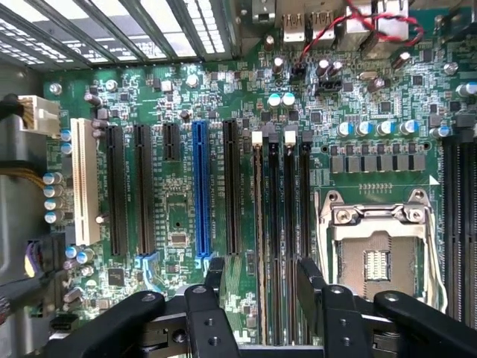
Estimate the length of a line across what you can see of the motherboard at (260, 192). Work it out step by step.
Real size: about 27.5 cm
Endpoints: (51, 223), (443, 165)
Apparent size = sqrt((443 - 51)^2 + (223 - 165)^2) = 396 px
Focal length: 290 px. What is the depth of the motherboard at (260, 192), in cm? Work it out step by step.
Depth = focal length * real size / apparent size = 290 * 27.5 / 396 = 20.1 cm
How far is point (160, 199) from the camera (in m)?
0.207
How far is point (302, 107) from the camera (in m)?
0.198
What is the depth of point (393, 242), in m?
0.193
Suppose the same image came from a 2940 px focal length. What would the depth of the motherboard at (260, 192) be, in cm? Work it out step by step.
Depth = focal length * real size / apparent size = 2940 * 27.5 / 396 = 204.2 cm
